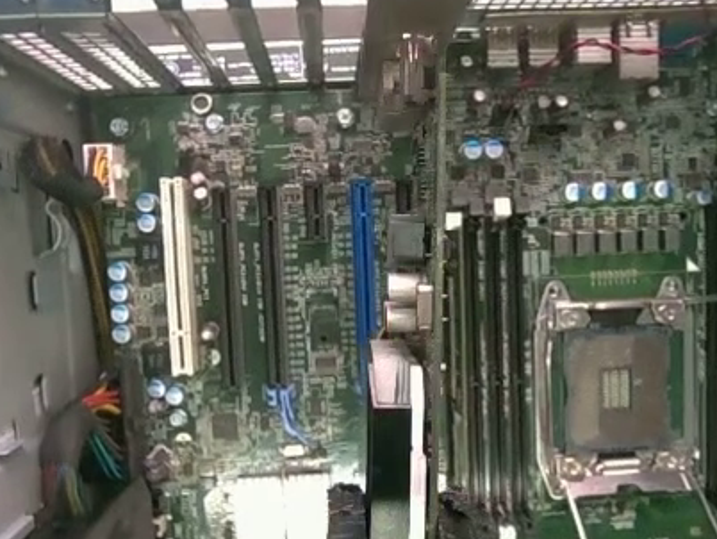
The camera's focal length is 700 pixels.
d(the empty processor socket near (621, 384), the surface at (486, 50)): 16 cm.
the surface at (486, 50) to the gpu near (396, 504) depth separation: 18 cm.
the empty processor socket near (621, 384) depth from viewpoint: 33 cm.
